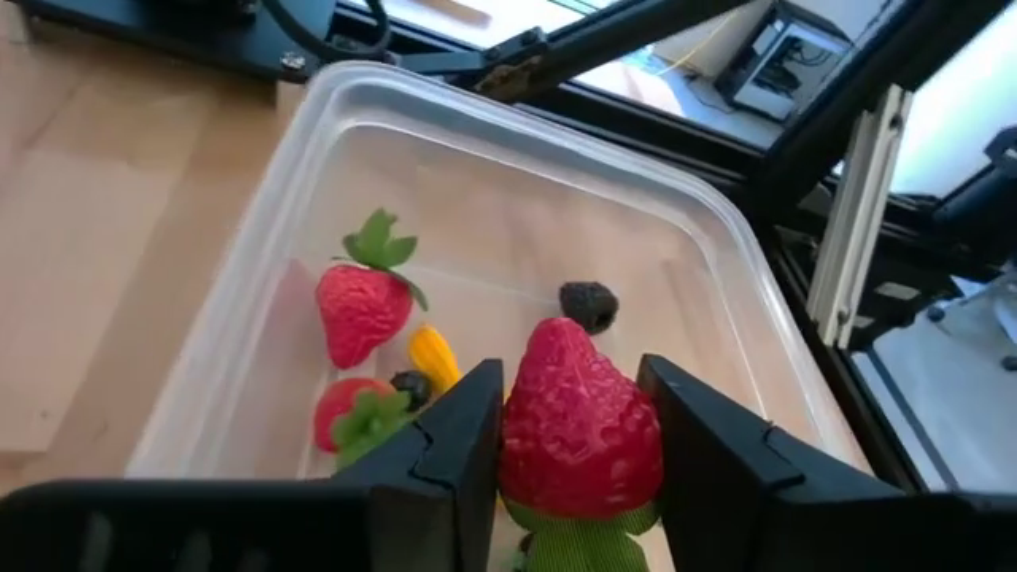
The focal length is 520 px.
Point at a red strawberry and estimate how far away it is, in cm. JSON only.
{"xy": [580, 461], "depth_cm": 7.7}
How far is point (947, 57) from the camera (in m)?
0.28
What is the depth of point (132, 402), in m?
0.15
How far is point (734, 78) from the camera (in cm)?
256.5
